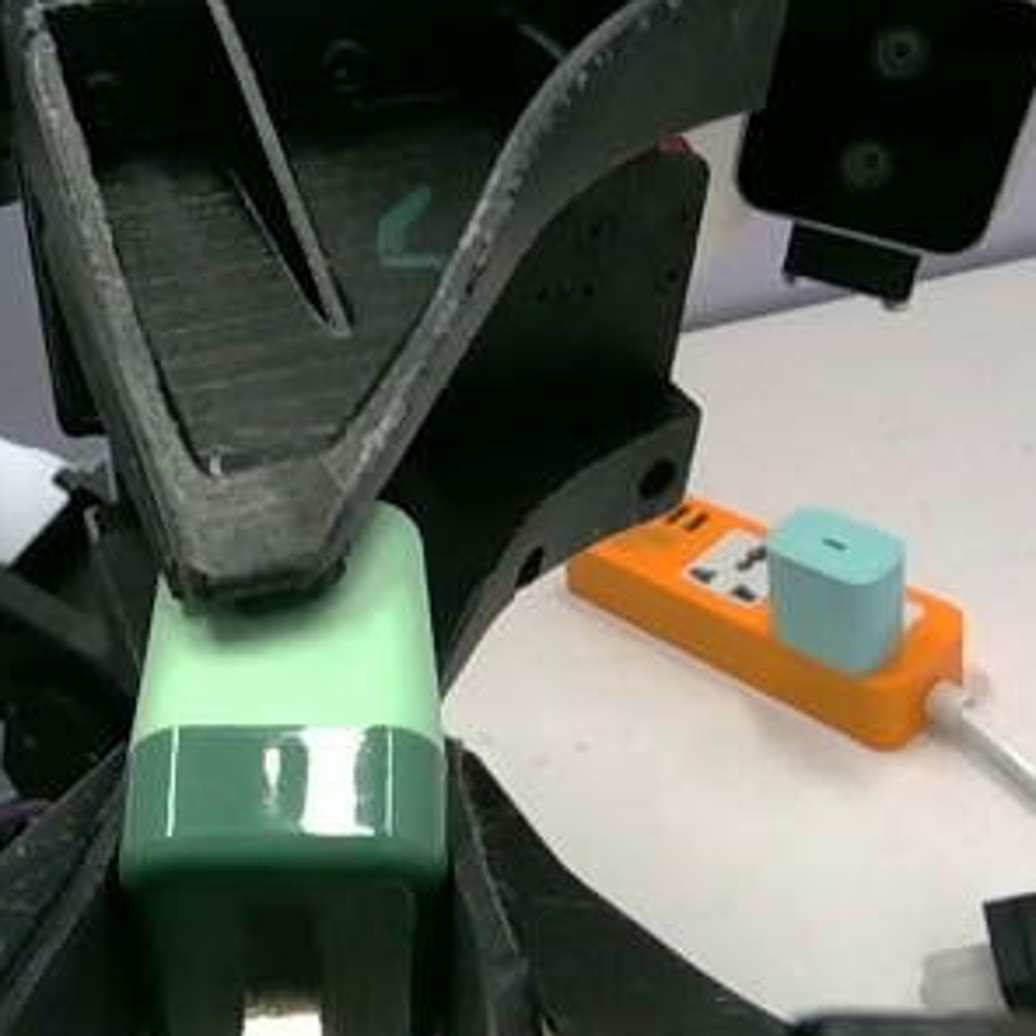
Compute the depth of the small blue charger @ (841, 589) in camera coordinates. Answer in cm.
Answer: Roughly 44.3 centimeters
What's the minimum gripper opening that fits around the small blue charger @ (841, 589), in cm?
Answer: Roughly 4.3 centimeters
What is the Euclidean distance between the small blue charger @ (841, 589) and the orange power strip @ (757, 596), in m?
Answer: Roughly 0.061 meters
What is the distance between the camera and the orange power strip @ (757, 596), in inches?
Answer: Roughly 19.8 inches
